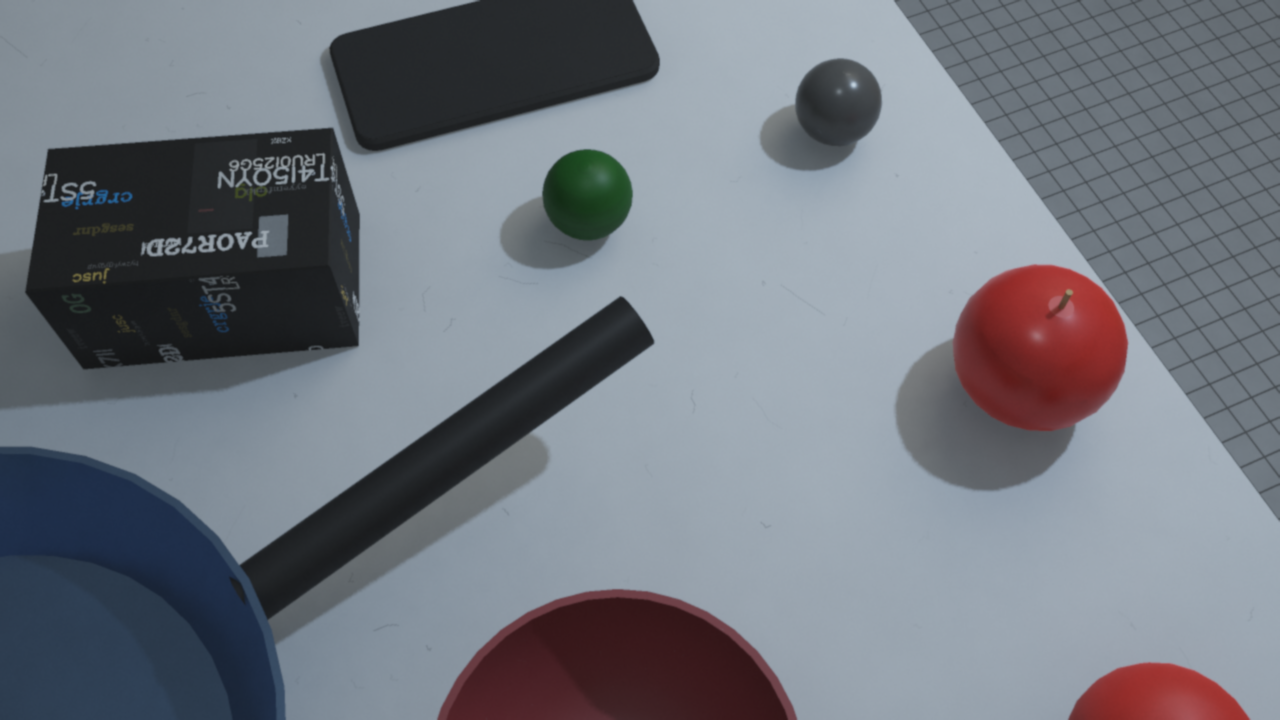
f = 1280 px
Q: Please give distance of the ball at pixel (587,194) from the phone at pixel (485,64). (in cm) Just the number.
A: 11.4
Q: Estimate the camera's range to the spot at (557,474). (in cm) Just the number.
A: 51.6
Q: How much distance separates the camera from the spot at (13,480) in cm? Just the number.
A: 47.5
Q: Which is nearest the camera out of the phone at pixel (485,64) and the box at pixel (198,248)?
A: box
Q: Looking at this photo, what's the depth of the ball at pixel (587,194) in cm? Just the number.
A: 54.1
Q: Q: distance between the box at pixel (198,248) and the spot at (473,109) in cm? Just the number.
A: 15.8
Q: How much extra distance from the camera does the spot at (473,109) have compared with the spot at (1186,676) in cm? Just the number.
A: 17.4
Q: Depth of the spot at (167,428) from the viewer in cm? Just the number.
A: 52.5
